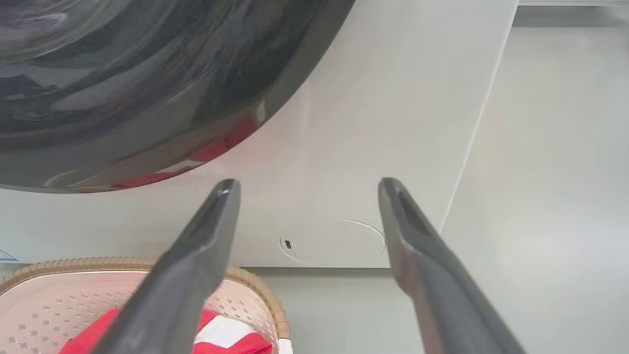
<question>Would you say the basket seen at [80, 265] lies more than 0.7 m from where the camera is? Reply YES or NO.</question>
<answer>NO.</answer>
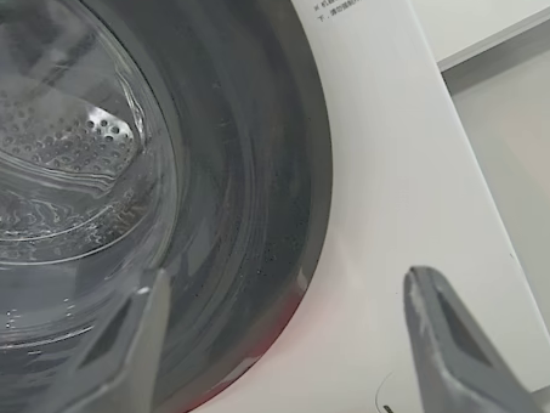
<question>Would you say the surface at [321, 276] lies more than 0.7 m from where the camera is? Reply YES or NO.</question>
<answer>NO.</answer>
